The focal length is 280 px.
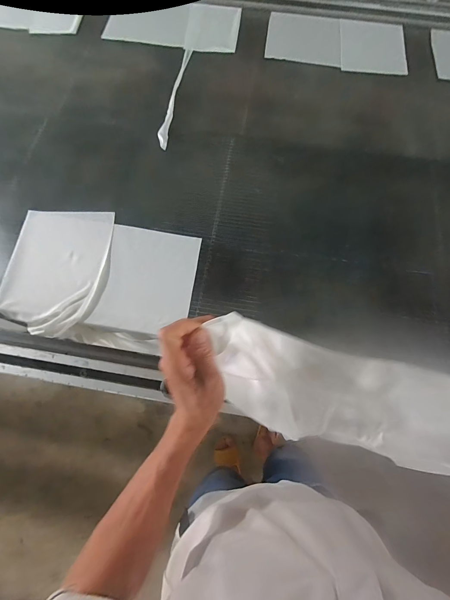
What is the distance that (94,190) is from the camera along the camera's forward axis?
26.77 inches

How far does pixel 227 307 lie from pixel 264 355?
0.215 metres

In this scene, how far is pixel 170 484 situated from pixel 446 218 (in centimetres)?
74.5

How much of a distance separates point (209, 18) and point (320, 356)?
1.104m

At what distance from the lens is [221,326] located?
31.7 centimetres

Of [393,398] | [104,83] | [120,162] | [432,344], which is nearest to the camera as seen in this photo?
[393,398]

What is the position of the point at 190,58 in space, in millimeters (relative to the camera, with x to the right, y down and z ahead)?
(-100, -705, 825)

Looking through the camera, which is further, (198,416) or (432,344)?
(432,344)

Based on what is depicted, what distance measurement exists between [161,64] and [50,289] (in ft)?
2.387

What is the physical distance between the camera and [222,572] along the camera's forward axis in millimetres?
214

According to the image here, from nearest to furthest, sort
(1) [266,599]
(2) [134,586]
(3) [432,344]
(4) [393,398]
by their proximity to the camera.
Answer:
(1) [266,599] → (2) [134,586] → (4) [393,398] → (3) [432,344]

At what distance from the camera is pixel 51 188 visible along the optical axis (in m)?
0.675

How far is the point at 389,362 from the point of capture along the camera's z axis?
39.5 centimetres

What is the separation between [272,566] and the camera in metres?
0.213

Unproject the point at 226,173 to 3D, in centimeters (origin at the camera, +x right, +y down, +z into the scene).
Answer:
(0.4, -30.9, 69.3)

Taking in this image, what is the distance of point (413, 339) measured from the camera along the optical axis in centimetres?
57.2

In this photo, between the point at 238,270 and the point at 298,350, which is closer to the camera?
the point at 298,350

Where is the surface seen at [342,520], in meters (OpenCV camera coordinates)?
(0.129, 0.242, 0.311)

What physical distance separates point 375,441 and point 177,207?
616 millimetres

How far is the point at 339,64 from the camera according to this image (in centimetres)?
81.9

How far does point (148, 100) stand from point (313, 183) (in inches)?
19.87

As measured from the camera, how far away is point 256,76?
798mm
